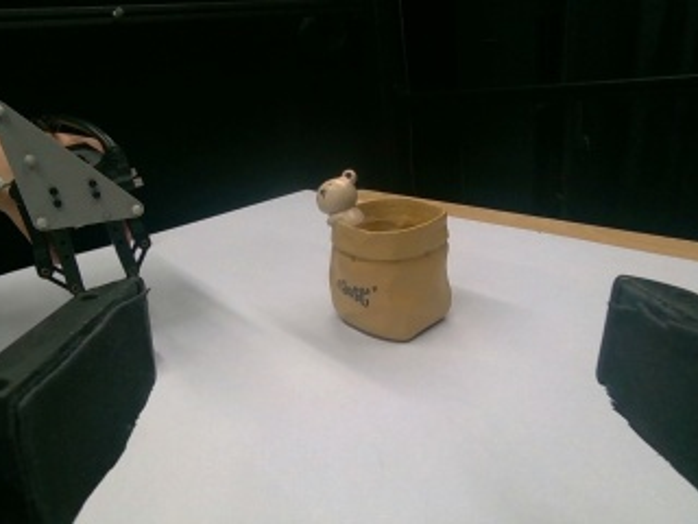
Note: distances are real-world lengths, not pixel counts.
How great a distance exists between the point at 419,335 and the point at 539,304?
0.093m

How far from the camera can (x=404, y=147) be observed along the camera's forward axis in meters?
1.626

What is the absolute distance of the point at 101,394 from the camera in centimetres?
7.3

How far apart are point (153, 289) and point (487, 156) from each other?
1446mm

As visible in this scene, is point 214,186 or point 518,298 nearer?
point 518,298

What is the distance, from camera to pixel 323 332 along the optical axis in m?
0.335

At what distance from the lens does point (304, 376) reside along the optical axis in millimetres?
286

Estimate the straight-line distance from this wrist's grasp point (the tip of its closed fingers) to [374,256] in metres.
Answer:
0.179

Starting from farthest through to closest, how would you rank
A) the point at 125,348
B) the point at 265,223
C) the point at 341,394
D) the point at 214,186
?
the point at 214,186 → the point at 265,223 → the point at 341,394 → the point at 125,348

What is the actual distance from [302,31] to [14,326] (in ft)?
3.976

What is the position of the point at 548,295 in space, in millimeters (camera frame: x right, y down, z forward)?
(145, 25, 351)

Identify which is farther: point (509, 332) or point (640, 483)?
point (509, 332)

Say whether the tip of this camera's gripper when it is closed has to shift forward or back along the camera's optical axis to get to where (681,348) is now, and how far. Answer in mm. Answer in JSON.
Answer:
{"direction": "back", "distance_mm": 38}

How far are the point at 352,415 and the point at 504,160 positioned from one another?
1543 mm

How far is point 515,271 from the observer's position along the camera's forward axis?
1.291 feet

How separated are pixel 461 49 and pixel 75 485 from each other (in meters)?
1.688

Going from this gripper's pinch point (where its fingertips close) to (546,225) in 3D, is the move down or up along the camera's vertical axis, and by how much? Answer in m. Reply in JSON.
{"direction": "up", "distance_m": 0.046}

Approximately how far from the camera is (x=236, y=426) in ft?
0.818

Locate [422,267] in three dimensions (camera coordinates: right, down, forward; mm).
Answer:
(45, 3, 296)

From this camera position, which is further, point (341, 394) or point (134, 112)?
point (134, 112)

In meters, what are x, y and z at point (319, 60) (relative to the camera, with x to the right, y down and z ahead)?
(-0.090, -0.609, 1.423)

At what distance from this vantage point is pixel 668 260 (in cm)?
38.4

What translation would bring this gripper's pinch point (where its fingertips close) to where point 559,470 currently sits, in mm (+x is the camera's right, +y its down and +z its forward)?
(85, 82, 92)

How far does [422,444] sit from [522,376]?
7.7cm

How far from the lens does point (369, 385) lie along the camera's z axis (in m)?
0.273

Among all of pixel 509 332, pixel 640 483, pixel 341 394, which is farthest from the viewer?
pixel 509 332

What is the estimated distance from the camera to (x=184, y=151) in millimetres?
1191
